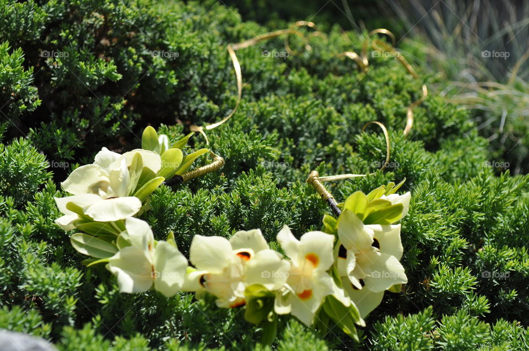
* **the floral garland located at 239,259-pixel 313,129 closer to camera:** The floral garland located at 239,259.
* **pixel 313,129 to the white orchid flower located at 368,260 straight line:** 21 cm.
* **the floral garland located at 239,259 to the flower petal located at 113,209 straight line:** 8 cm.
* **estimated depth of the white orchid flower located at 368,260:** 40 cm.
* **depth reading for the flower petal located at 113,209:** 39 cm.
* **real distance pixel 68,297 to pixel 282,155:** 24 cm.
